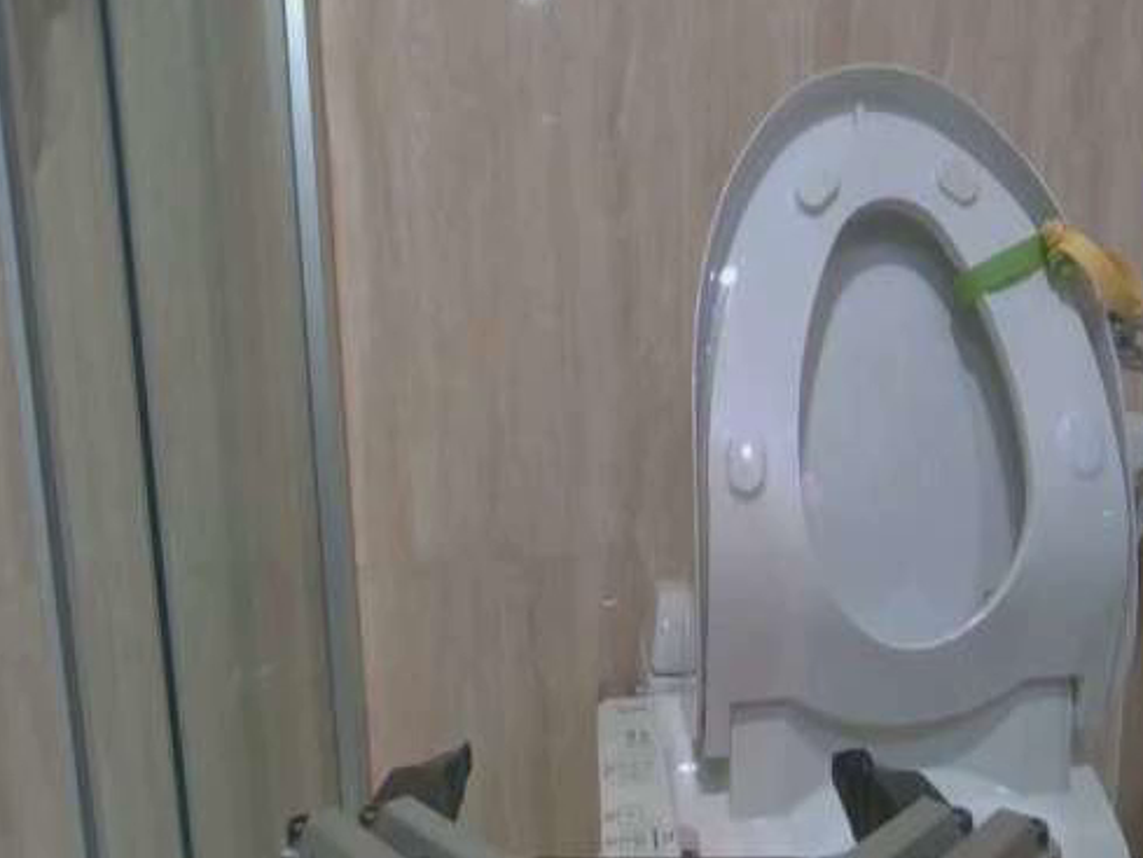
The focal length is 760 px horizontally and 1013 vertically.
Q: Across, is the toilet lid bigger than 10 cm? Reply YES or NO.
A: YES.
